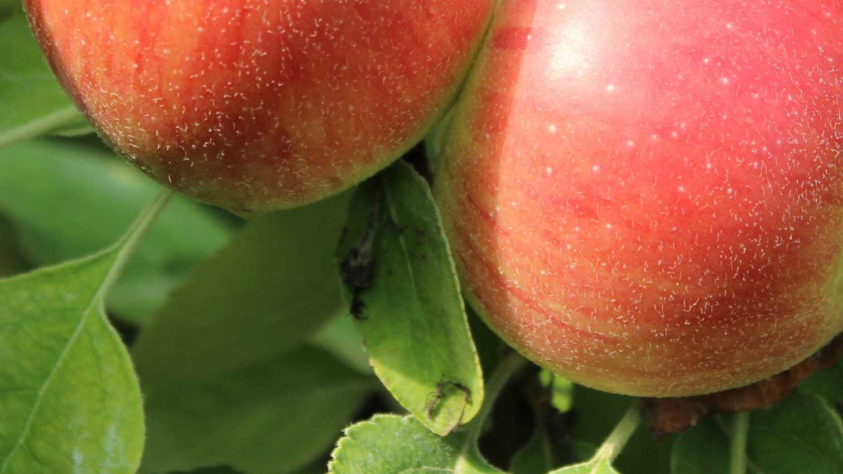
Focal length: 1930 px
What's the camera's distance to the green leaf @ [409, 300]? No need to be exact. Answer: 29 cm
How far is the green leaf @ [409, 300] located from the red apple @ [680, 143]? No need to be exact. Answer: 5 cm
